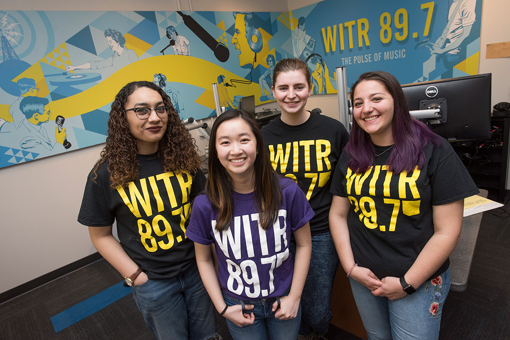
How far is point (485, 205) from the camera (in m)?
1.472
